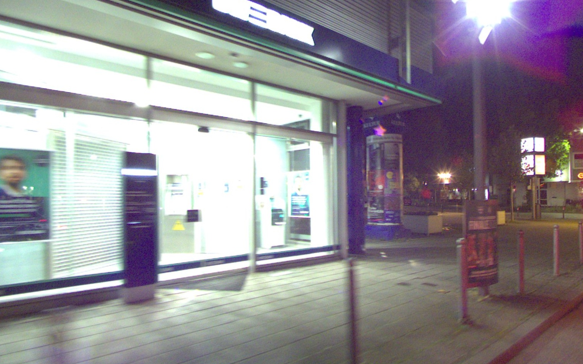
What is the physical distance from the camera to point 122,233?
16.6 feet

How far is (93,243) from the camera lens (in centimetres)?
744

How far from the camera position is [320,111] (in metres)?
8.70

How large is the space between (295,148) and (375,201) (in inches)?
139

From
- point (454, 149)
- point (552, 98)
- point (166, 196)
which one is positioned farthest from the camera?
point (454, 149)

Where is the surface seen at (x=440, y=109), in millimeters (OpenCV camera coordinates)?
(22156, -10387, 57885)

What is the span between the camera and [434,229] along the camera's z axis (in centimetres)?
1434

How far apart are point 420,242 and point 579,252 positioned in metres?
3.78

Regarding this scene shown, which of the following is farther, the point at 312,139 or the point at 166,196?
the point at 166,196

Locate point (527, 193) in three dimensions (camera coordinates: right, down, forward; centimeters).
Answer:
(3092, 141, 5091)

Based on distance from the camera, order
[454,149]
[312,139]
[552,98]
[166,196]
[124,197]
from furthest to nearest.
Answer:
[454,149] → [552,98] → [166,196] → [312,139] → [124,197]

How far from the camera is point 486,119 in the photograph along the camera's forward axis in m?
5.63

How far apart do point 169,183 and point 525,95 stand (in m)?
47.4

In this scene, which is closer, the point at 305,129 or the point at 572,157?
the point at 305,129

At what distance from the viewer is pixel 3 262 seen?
5829mm

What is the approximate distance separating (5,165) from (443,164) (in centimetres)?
5618

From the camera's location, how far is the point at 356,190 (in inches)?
363

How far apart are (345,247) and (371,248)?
67 centimetres

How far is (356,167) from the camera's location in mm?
9230

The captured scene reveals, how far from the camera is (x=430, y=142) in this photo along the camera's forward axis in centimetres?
5791

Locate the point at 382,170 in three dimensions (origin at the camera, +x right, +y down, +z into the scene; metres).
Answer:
(3.01, -0.35, 12.69)

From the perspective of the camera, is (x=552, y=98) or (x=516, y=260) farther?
(x=552, y=98)

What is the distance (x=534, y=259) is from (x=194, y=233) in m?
7.78
